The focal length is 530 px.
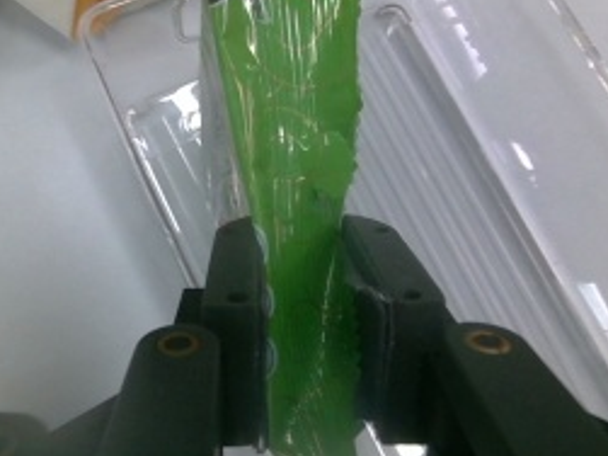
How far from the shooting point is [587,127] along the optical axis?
275mm

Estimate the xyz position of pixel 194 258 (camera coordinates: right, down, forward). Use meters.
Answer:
(-0.048, 0.013, 0.226)

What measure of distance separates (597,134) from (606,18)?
6.7 cm

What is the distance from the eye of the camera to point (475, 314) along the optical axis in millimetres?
246

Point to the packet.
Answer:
[289, 120]

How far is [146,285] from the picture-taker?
0.220 m

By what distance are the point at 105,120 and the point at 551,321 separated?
22.4 cm

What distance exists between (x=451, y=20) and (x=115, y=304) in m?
0.215

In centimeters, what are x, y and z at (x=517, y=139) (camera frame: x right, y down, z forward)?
(10.3, -4.3, 26.7)

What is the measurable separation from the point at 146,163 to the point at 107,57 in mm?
56

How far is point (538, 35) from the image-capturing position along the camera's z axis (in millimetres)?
281

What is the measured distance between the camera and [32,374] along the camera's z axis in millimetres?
206

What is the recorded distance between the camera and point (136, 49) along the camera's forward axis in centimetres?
24.1

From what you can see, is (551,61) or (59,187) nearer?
(59,187)

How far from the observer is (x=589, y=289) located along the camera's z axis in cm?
25.8

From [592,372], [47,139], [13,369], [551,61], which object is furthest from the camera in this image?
[551,61]

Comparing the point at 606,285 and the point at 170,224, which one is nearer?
the point at 170,224

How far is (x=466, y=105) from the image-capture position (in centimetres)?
26.6
